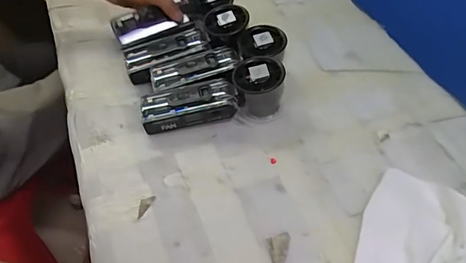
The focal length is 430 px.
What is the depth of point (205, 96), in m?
0.47
